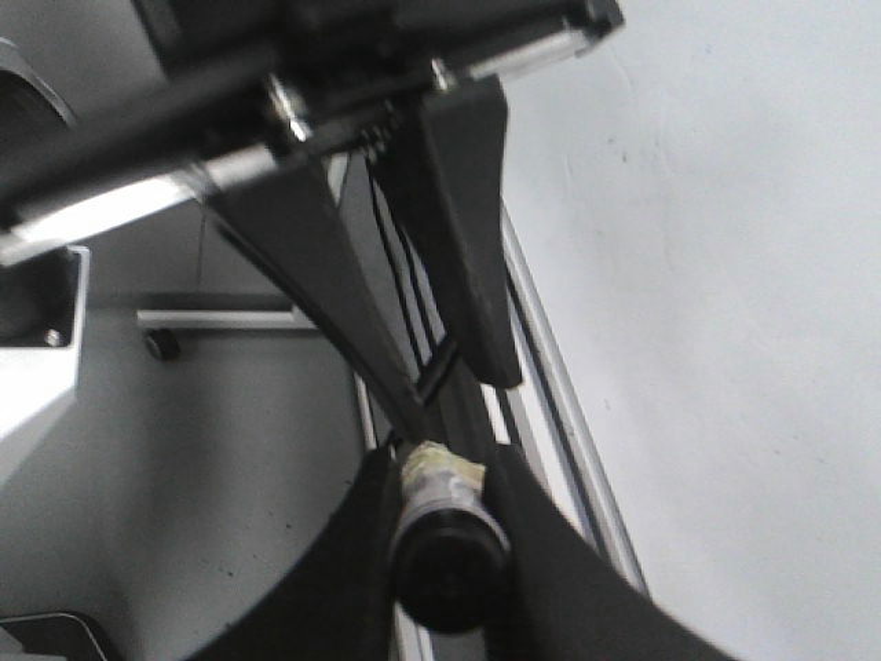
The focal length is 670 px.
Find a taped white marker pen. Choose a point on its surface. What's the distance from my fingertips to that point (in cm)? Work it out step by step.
Where the fingertips would meet: at (450, 499), depth ≈ 11.7 cm
Taped white marker pen: at (443, 552), depth ≈ 7.9 cm
Forward = object depth - fingertip depth = 7.9 - 11.7 = -3.8 cm
Right of the fingertips ≈ -0.1 cm
Down from the fingertips ≈ -0.4 cm
Straight-line distance = sqrt(forward^2 + right^2 + down^2) = sqrt((-3.8)^2 + (-0.1)^2 + (-0.4)^2) = 3.8 cm
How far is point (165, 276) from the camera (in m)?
1.20
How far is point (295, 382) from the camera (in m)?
1.31
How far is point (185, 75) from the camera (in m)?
0.13
